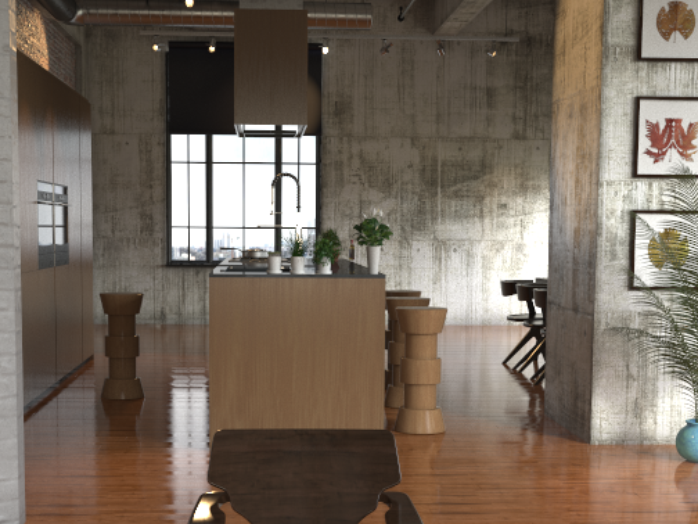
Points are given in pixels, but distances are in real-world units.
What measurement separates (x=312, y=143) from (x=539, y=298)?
28.2 feet

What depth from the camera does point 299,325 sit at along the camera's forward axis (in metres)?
8.67

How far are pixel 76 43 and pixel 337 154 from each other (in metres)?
4.39

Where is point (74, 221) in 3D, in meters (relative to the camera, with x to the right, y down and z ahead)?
(-2.92, -0.43, 13.09)

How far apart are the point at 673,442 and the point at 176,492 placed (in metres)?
3.92

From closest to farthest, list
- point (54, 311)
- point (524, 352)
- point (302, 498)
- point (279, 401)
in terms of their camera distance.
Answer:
point (302, 498) → point (279, 401) → point (54, 311) → point (524, 352)

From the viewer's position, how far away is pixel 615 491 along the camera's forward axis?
743 cm

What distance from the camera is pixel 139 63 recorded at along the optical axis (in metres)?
19.8

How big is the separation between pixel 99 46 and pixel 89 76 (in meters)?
0.50

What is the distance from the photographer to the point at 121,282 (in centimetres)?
1985

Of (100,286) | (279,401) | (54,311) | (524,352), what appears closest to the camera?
(279,401)

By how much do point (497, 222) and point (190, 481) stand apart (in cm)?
1329

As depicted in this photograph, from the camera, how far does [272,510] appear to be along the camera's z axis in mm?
4636

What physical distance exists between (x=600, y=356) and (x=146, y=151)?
40.0 ft

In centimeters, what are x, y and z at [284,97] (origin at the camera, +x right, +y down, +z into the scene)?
(-59, -148, 1127)

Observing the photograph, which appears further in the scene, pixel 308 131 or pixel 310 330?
pixel 308 131

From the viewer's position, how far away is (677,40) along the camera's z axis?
9007 mm

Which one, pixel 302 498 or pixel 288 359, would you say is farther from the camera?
pixel 288 359

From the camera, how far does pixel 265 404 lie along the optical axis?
8.66 meters

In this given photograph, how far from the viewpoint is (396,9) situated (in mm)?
20038

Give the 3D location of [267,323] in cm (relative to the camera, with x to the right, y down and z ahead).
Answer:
(-57, 44, 865)

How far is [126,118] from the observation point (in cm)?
1979

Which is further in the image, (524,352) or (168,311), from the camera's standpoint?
(168,311)
